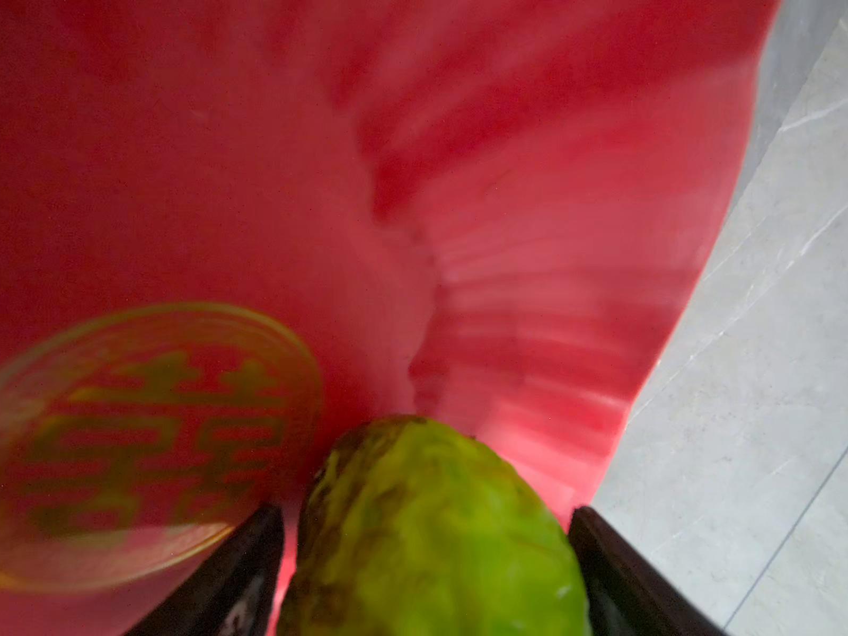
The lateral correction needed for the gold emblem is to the left.
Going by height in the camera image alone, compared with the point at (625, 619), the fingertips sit higher.
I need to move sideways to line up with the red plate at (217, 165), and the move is 32 millimetres to the left.
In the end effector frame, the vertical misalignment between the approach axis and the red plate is 82 millimetres up.
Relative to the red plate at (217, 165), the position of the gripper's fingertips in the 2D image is lower.
